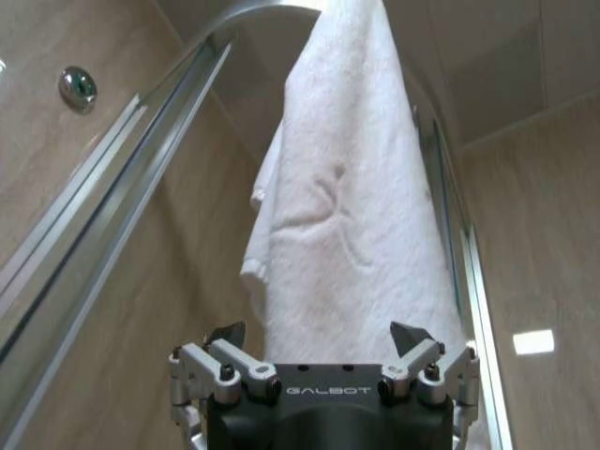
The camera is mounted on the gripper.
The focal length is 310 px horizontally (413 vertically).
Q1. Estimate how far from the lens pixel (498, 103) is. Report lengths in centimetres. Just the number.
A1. 107.4

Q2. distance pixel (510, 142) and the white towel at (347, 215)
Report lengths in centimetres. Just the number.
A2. 103.8

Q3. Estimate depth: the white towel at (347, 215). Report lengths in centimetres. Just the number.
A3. 30.4

